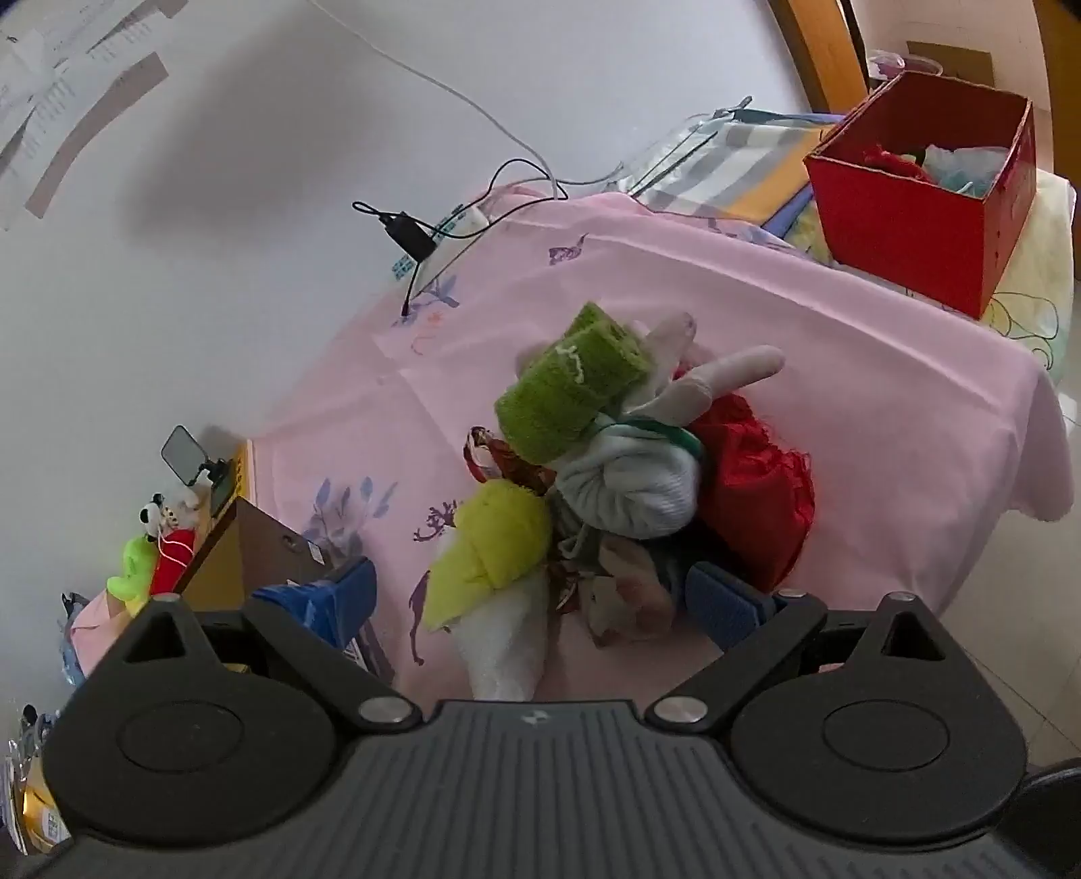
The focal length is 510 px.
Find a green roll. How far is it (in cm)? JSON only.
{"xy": [575, 393], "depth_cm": 21.5}
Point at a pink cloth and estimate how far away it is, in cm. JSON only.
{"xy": [845, 406], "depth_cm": 24.5}
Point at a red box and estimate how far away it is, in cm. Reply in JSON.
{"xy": [933, 203], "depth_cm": 27.9}
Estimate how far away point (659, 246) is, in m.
0.418
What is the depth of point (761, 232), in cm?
48.4
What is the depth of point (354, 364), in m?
0.647
